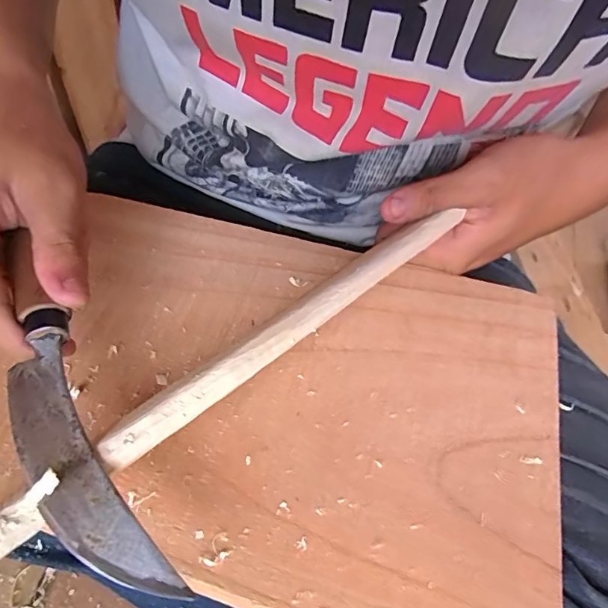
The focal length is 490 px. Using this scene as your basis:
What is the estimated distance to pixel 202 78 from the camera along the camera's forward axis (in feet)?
1.027

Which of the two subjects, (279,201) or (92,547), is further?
(279,201)

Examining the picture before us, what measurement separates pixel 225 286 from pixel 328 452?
115 millimetres

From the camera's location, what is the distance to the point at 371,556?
19.0cm

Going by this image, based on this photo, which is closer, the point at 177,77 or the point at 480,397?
the point at 480,397

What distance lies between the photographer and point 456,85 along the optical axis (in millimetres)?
249

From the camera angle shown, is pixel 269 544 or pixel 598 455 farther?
pixel 598 455

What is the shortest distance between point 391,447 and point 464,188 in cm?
13.7

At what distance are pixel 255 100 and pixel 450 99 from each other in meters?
0.113

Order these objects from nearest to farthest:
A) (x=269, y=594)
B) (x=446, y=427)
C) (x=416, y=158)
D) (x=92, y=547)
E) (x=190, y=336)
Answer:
(x=92, y=547)
(x=269, y=594)
(x=446, y=427)
(x=190, y=336)
(x=416, y=158)

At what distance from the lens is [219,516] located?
0.637 ft

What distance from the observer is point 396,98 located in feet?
0.865

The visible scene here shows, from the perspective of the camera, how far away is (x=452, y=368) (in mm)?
258

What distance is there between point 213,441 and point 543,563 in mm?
145

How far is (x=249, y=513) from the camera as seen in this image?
19.6cm

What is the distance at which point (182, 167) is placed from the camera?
35.6 cm

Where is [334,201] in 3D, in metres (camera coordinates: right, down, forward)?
(0.019, -0.065, 0.332)

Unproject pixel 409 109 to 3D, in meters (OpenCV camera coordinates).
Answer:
(0.051, -0.095, 0.264)

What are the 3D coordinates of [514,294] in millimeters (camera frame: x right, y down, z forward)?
(119, -3, 295)

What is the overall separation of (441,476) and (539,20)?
19.4 centimetres

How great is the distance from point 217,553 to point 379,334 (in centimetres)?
14.1

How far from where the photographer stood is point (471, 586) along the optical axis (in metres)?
0.186

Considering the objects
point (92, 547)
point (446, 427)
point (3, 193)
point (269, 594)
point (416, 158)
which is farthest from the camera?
point (416, 158)
